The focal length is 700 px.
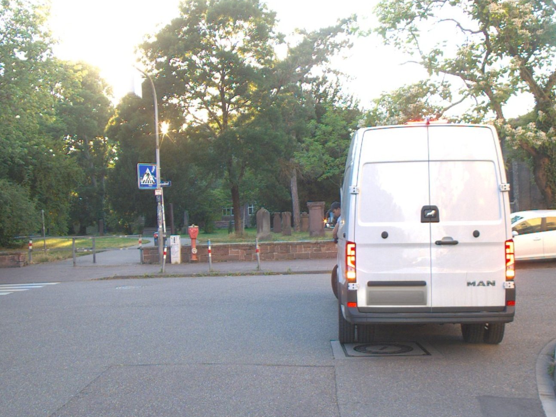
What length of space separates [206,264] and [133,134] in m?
18.0

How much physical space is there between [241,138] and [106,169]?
4393 centimetres

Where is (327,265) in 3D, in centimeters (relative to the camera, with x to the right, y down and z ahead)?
(155, 171, 2201)

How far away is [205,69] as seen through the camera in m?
39.8

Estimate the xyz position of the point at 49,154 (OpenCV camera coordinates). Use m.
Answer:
(-11.95, -2.66, 36.56)

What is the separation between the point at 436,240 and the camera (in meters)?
7.66

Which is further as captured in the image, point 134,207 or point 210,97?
point 134,207

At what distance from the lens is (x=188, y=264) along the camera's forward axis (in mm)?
23919

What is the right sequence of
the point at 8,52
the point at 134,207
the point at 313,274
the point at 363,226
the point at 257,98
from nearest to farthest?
the point at 363,226 → the point at 313,274 → the point at 8,52 → the point at 257,98 → the point at 134,207

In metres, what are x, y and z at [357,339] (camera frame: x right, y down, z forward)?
(1.00, 1.56, 8.68)

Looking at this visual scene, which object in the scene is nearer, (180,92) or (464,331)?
(464,331)

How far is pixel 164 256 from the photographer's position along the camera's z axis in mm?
21291

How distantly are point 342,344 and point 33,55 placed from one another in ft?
83.3

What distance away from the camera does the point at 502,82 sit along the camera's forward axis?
24841 mm

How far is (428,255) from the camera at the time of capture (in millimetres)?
7678

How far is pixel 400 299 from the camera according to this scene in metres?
7.72

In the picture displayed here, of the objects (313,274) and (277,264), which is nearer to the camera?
(313,274)

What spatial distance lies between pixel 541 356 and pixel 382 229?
2282mm

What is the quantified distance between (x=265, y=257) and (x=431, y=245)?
16.9 meters

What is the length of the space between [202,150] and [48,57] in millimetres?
12843

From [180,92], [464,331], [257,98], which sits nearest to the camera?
[464,331]

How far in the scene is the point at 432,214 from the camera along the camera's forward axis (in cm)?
779

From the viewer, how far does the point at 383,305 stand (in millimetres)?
7724
